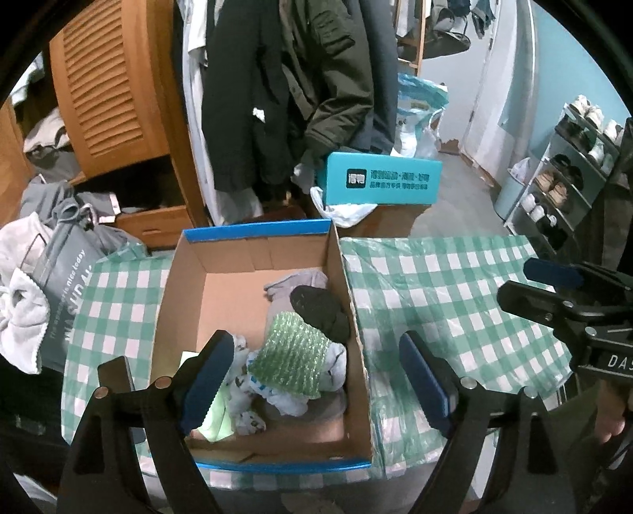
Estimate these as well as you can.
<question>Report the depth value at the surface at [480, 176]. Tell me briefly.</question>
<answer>Looks like 144.9 cm.</answer>
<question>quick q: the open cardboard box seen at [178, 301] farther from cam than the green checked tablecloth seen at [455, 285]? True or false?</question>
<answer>false</answer>
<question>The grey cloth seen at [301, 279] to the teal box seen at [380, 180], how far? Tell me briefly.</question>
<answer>I'd say 39.3 cm.</answer>
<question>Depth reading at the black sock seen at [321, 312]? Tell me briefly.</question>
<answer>Maybe 28.6 cm.</answer>
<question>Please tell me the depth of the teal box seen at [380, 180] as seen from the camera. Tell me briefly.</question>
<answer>It's about 58.1 cm away.</answer>
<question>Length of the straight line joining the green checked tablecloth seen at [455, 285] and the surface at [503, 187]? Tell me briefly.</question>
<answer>About 123.2 cm.</answer>
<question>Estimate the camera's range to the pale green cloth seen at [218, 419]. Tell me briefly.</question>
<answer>24.3 cm from the camera.</answer>
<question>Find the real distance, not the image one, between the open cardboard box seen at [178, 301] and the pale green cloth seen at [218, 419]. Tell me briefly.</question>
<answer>Looks like 16.8 cm.</answer>
